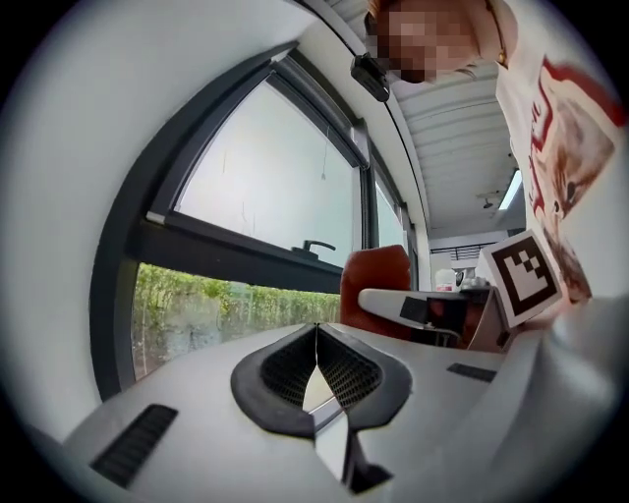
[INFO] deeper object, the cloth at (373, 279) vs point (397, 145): point (397, 145)
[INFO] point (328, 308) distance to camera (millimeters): 655
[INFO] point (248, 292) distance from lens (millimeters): 393
